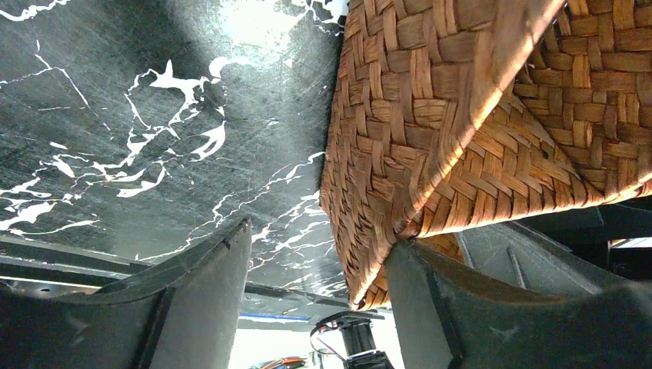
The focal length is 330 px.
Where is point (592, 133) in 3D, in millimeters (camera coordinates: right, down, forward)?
(109, -22, 132)

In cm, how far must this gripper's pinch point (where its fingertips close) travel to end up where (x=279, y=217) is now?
10.2

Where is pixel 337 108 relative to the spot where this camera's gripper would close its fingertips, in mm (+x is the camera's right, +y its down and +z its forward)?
(10, -55, 5)

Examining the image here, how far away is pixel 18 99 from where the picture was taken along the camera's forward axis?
0.124 m

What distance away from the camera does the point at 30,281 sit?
24.0 centimetres

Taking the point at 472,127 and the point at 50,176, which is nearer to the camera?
the point at 472,127

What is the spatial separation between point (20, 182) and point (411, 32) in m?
0.188

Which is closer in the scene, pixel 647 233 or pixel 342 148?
pixel 342 148

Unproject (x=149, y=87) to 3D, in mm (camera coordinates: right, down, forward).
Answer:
(-68, -40, 132)

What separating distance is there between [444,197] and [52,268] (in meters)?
0.278

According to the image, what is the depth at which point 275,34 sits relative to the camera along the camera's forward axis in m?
0.126

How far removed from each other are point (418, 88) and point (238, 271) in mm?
92

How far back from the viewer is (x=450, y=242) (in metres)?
0.209

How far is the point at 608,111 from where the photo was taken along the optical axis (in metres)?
0.126

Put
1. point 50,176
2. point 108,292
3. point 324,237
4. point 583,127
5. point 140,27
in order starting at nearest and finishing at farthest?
point 108,292
point 140,27
point 583,127
point 50,176
point 324,237

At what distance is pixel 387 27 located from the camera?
0.332 feet

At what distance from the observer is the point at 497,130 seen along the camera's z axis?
14.3cm

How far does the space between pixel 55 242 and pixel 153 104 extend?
13.9 centimetres

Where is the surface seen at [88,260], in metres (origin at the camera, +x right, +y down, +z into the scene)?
(-0.168, 0.053, 0.238)

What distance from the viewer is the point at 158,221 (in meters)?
0.215

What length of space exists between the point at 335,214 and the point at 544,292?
0.355ft

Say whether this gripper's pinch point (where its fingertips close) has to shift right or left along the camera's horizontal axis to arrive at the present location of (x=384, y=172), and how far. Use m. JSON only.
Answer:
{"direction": "right", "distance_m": 0.025}

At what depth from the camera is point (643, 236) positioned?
17.7 cm

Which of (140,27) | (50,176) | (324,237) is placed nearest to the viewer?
(140,27)

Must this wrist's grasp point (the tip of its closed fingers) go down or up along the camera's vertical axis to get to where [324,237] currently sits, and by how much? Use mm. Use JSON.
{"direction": "down", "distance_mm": 26}

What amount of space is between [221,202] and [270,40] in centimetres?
11.7

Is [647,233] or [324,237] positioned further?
[324,237]
